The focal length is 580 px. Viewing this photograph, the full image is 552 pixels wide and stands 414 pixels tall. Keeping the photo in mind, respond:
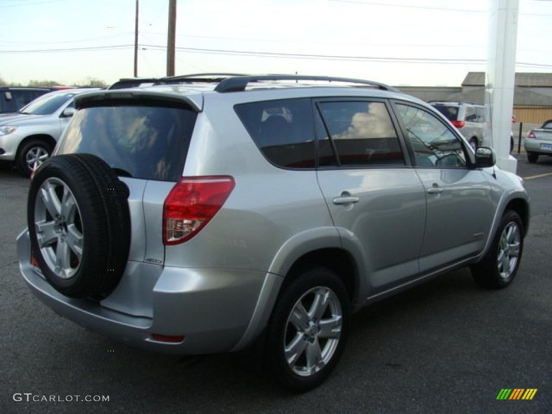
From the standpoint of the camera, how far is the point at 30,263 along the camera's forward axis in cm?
361

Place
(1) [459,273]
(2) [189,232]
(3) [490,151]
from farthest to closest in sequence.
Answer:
(1) [459,273] > (3) [490,151] > (2) [189,232]

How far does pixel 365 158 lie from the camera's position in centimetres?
375

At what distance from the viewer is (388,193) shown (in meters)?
3.74

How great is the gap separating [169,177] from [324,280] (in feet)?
3.56

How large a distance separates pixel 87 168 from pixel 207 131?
0.63 meters

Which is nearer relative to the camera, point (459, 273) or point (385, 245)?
point (385, 245)

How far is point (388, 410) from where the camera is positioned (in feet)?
10.4

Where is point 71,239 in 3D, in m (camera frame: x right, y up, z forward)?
(-1.05, -0.17, 2.96)

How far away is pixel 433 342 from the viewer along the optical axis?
409 cm

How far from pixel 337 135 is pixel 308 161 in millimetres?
383

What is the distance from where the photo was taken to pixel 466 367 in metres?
3.69

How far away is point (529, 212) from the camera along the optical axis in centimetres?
550

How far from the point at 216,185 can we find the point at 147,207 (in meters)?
0.35

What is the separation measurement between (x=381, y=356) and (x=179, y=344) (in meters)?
1.60

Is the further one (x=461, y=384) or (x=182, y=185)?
(x=461, y=384)

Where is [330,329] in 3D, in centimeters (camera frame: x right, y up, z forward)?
(33, -73, 344)

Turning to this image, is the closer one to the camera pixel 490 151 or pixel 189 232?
pixel 189 232

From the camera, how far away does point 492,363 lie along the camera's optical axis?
377cm

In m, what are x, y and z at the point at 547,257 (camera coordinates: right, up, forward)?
(3.05, -0.57, 6.47)

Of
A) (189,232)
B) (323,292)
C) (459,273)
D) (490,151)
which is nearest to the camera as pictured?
(189,232)

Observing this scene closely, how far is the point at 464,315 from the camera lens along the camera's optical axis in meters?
4.64

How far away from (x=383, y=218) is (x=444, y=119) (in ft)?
4.56
